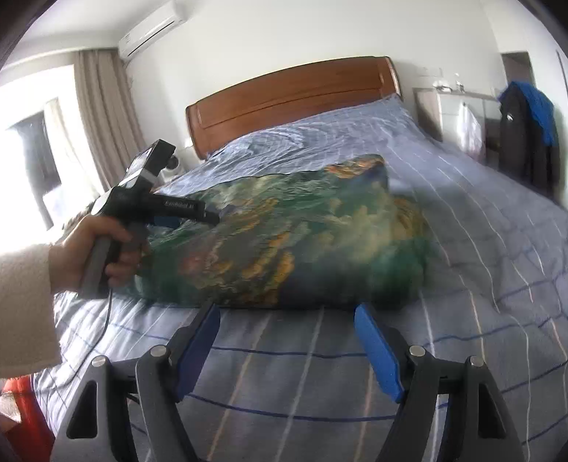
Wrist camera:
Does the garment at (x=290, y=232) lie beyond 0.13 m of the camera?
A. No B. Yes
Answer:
B
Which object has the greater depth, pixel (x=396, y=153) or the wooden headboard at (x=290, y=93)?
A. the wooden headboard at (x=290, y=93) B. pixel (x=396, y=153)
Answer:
A
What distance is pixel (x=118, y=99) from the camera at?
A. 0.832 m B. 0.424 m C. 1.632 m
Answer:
C
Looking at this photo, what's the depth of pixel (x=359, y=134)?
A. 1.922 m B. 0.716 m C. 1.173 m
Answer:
C
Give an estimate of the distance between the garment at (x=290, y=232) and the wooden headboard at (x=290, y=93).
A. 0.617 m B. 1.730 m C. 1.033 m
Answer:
B
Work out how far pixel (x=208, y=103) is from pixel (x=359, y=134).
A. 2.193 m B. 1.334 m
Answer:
B
